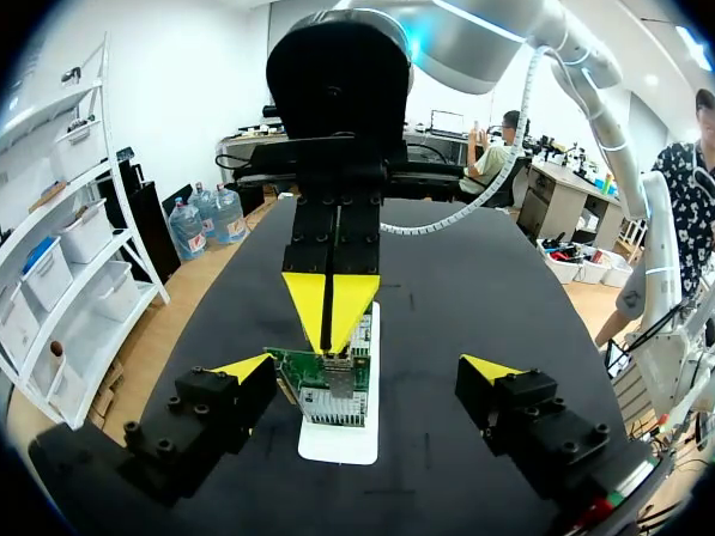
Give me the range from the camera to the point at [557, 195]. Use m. 1.386 meters
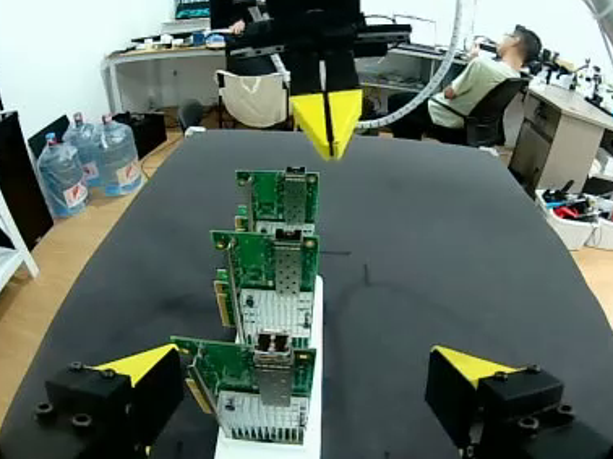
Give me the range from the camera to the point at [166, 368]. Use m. 0.092 meters
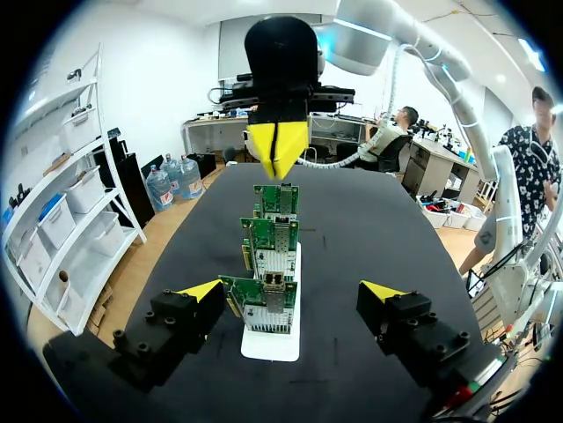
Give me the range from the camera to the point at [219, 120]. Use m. 2.127 meters
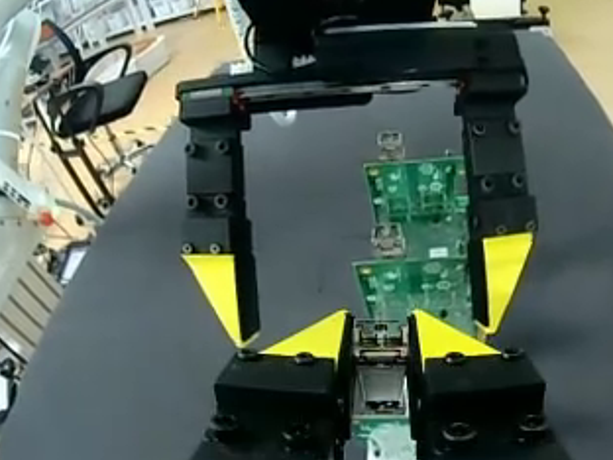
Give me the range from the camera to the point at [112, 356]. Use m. 0.389 meters
